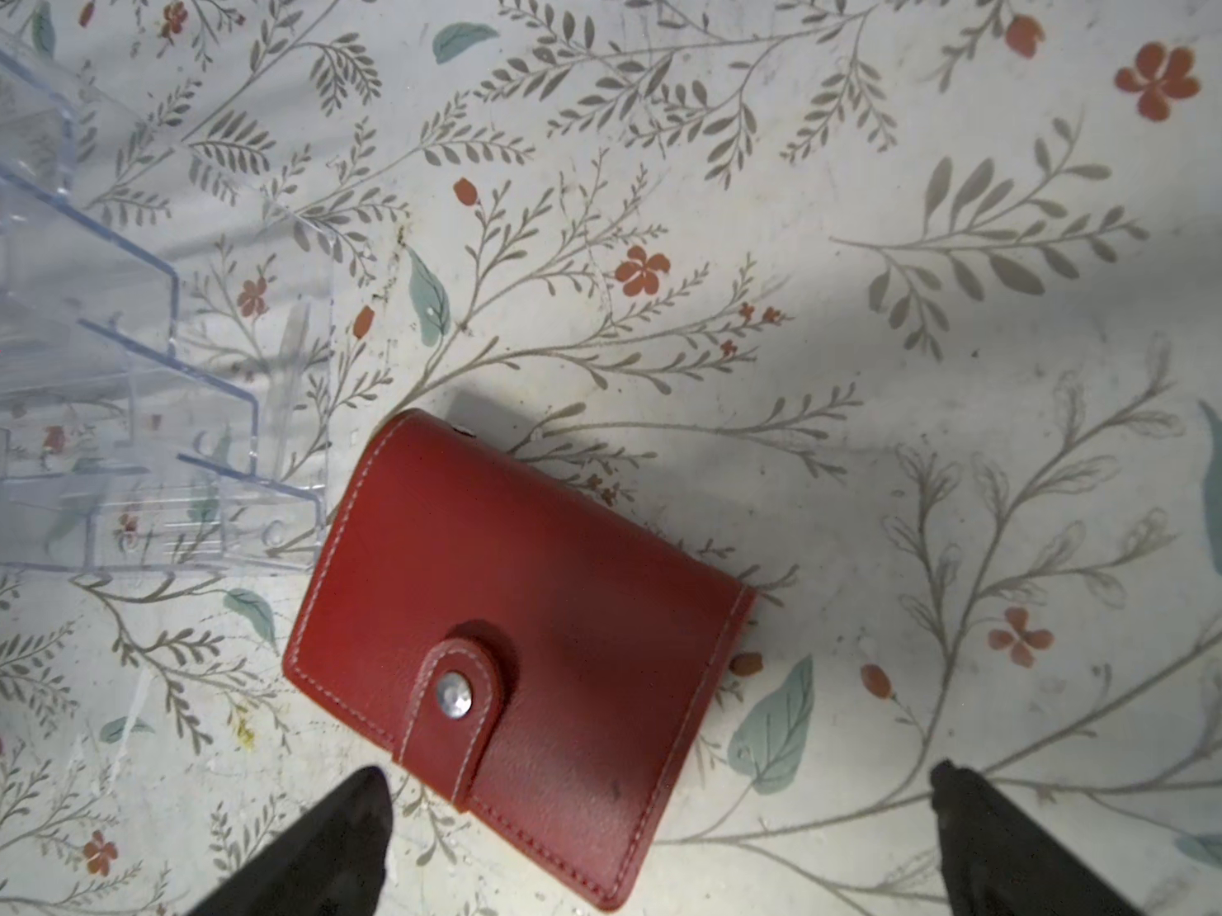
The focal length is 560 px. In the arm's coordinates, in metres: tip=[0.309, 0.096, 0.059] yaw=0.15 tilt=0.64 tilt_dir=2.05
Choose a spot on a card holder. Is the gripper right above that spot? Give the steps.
Card holder: pixel (516, 653)
Spot straight below the gripper: (718, 727)
Error right in the image ≈ -0.042 m
Error up in the image ≈ 0.019 m
Image right, in the arm's axes = (cos(yaw), sin(yaw)) = (cos(0.15), sin(0.15)) = (0.989, 0.149)
Image up, in the arm's axes = (-sin(yaw), cos(yaw)) = (-0.149, 0.989)
Move = error right × image right + error up × image up = -0.042 × (0.989, 0.149) + 0.019 × (-0.149, 0.989) = (-0.044, 0.013) m
New position = tip + move = (0.309, 0.096) + (-0.044, 0.013) = (0.265, 0.109) m
Length of the move = √((-0.044)² + 0.013²) = 0.046 m
Lined up (within 0.02 m)? 0.046 ≥ 0.02, so no
